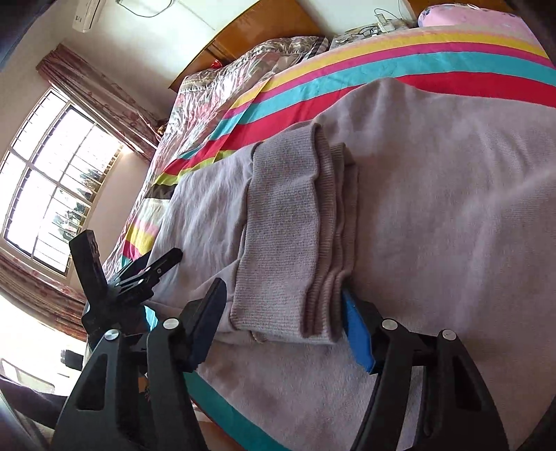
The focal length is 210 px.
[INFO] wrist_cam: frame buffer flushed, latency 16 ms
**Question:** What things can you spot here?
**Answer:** Mauve fabric, striped bedding, a window, curtains, black gripper fingers.

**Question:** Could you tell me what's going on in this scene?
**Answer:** A black gripper reaches over a bed where mauve fabric is laid out, with part of it folded into a neat bundle. Brightly striped bedding shows around the fabric. A bright window with curtains is on the left.

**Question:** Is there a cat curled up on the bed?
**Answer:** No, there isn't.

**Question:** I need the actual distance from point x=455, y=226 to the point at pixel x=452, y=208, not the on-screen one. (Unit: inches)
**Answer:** ~0.4 inches

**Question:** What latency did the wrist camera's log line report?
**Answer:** The log line reported a latency of 16 ms.

